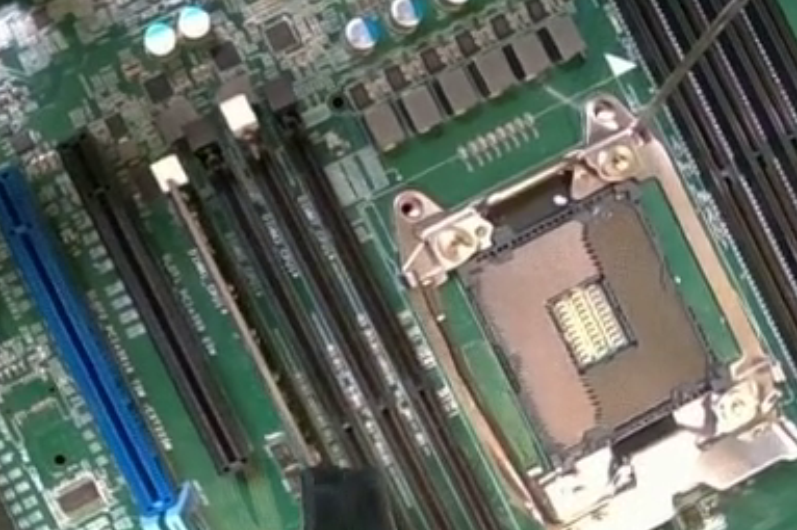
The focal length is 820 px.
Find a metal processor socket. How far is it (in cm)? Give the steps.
Pixel: (594, 343)
Edge pixels: (516, 184), (675, 502)
Apparent span = √((675 - 516)² + (502 - 184)²) = 356 px
Actual span ≈ 8.7 cm
Depth = focal length · actual span / apparent span = 820 · 8.7 / 356 = 20.0 cm
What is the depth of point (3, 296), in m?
0.204
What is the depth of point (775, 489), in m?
0.211
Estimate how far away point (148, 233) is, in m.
0.205
